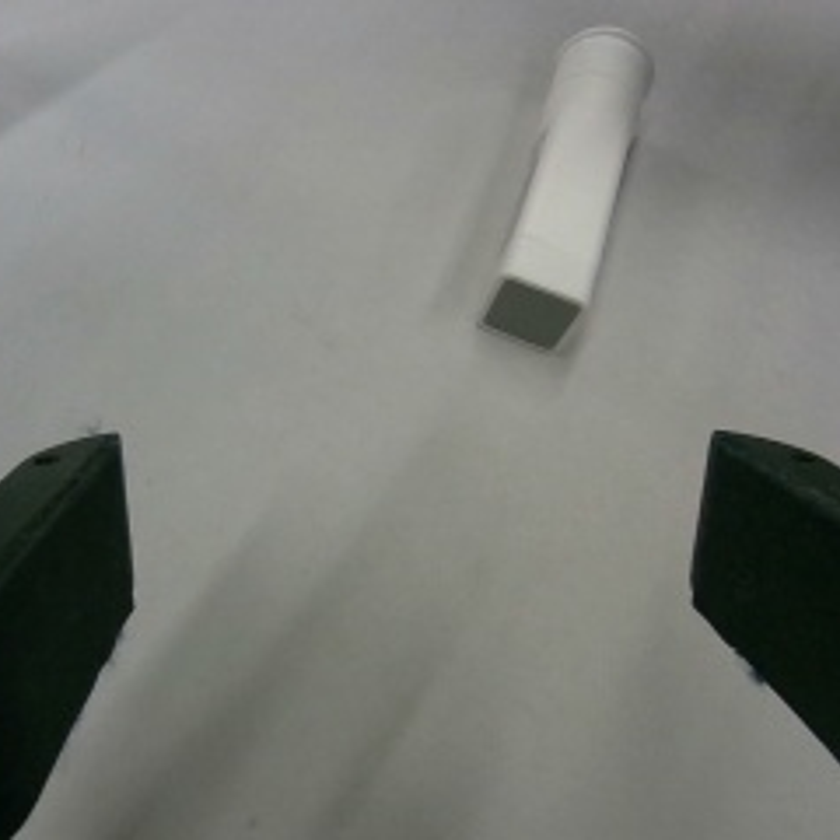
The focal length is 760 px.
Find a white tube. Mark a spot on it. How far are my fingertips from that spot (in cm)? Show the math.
Where the fingertips would meet: at (418, 470), depth ≈ 11.4 cm
White tube: at (603, 78), depth ≈ 18.9 cm
Forward = object depth - fingertip depth = 18.9 - 11.4 = 7.5 cm
Right of the fingertips ≈ 5.3 cm
Down from the fingertips ≈ -9.3 cm
Straight-line distance = √(forward² + right² + down²) = √(7.5² + 5.3² + (-9.3)²) = 13.1 cm
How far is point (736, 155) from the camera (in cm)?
22.2
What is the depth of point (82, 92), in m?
0.19
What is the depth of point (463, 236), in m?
0.19
